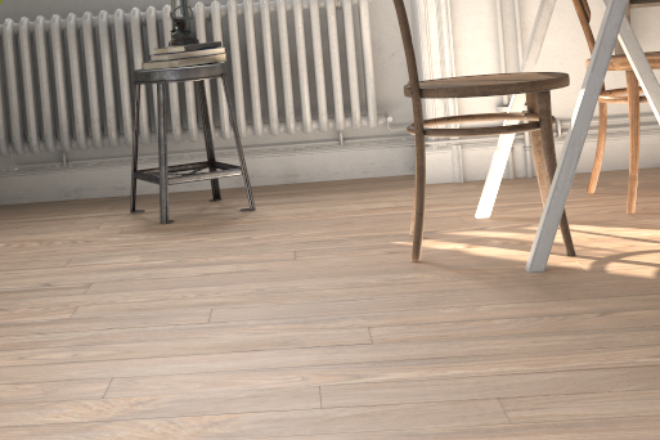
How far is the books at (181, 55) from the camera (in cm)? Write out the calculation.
Edge pixels: (152, 54), (226, 54)
Physical span ≈ 26.8 cm
Span in pixels = 226 - 152 = 74 px
Focal length ≈ 1140 px
Depth = focal length * physical span / span in pixels = 1140 * 26.8 / 74 = 412.9 cm
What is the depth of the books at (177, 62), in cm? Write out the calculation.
Edge pixels: (140, 68), (226, 54)
Physical span ≈ 31.4 cm
Span in pixels = sqrt((226 - 140)^2 + (68 - 54)^2) = 87 px
Depth = focal length * physical span / span in pixels = 1140 * 31.4 / 87 = 411.4 cm
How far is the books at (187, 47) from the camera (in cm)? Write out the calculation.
Edge pixels: (152, 52), (224, 49)
Physical span ≈ 26.0 cm
Span in pixels = sqrt((224 - 152)^2 + (52 - 49)^2) = 72 px
Depth = focal length * physical span / span in pixels = 1140 * 26.0 / 72 = 411.7 cm
